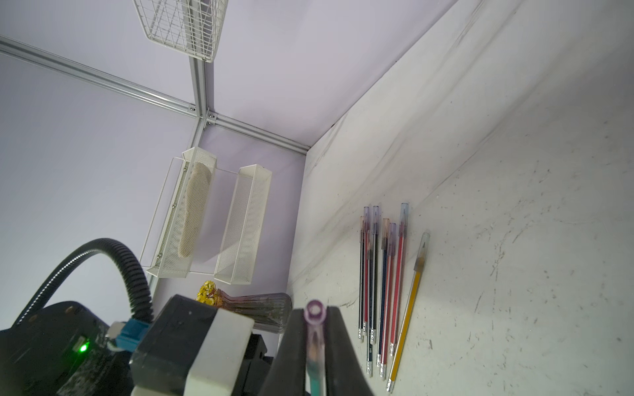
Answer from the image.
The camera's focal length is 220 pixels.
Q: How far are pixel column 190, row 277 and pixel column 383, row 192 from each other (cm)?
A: 61.7
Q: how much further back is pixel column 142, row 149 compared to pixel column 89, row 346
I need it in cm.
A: 55.5
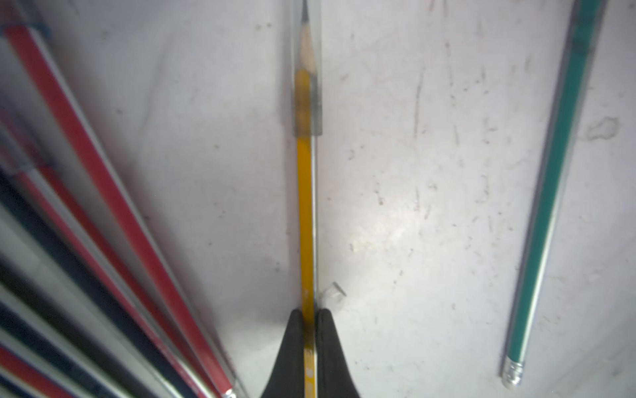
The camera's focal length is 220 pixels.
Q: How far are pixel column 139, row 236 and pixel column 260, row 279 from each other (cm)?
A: 4.5
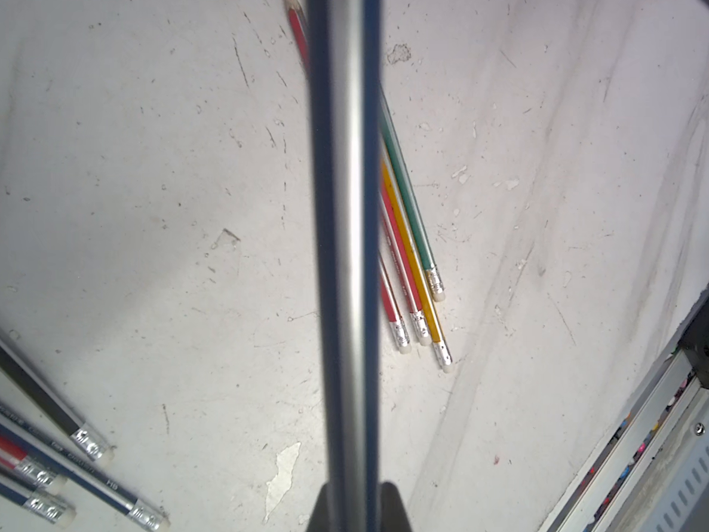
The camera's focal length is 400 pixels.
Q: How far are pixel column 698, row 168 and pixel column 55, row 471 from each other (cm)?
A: 44.4
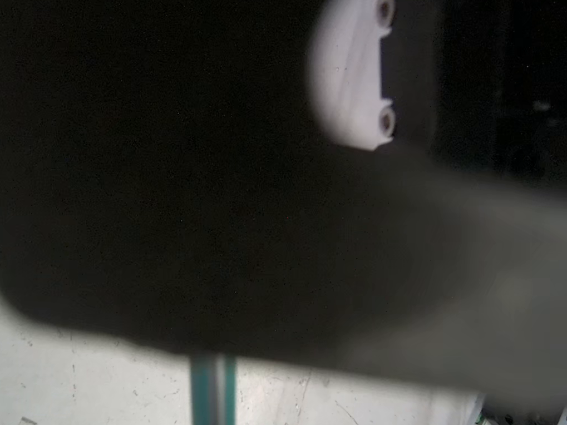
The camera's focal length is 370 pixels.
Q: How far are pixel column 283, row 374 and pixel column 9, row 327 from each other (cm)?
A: 17.3
